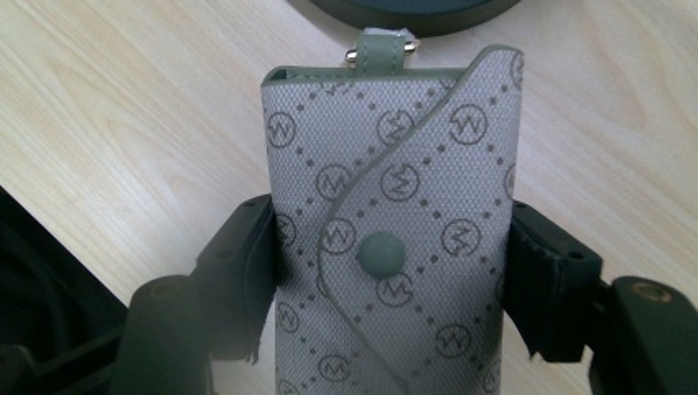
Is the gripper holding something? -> Yes, it is.
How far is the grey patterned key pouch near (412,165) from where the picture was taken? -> 2.9 inches.
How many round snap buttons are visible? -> There is one round snap button.
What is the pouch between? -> The pouch is between the two black gripper fingers.
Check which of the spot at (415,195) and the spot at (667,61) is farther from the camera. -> The spot at (667,61).
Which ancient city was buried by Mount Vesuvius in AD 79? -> Pompeii was buried by the eruption of Mount Vesuvius in AD 79.
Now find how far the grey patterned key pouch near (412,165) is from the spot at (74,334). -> 11.2 inches.
